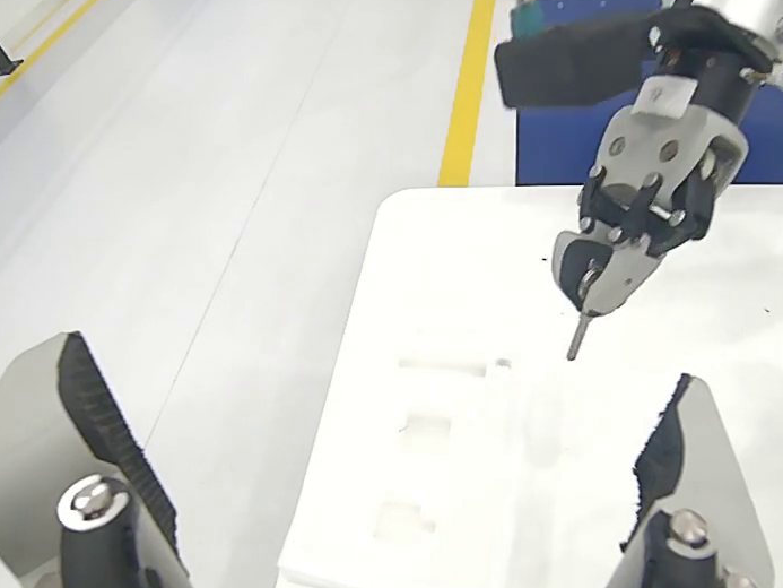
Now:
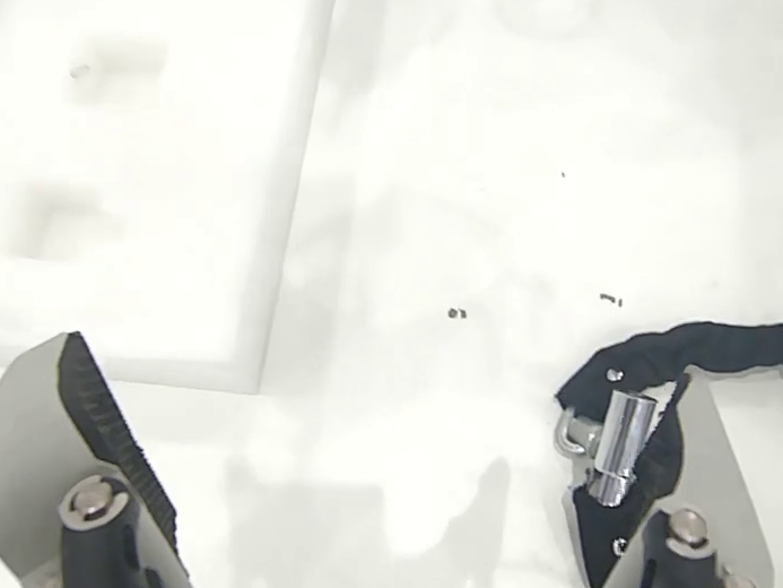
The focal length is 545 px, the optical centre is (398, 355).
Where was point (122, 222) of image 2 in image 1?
[433, 523]
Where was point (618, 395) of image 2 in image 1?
out of view
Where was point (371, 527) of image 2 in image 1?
out of view
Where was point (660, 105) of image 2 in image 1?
[745, 448]
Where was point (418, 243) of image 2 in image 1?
[594, 538]
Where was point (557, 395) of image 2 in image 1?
out of view
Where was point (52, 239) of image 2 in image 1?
[395, 529]
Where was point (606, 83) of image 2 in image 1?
hidden
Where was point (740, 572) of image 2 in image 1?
on the gripper
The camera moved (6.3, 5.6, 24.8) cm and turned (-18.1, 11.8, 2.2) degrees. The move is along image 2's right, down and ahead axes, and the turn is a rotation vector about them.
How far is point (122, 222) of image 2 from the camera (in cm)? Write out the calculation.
Same point in image 1: (433, 523)
Lens distortion: small
Corrected for the turn = (433, 523) rotated by (18.1, -11.8, -2.2) degrees = (323, 347)
Parallax in x = 323 - 122 = 201 px
Pixels from centre = 323 - 398 = -75 px
Depth = (focal length * move right - pixels from centre * move ahead) / parallax = (545 * 6.3 - (-75) * 24.8) / 201 = (3433.5 - (-1860)) / 201 = 5293.5 / 201 = 26.3 cm
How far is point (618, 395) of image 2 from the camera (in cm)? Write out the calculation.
Same point in image 1: out of view, so can't triangulate
Depth by eye ≈ 22.8 cm
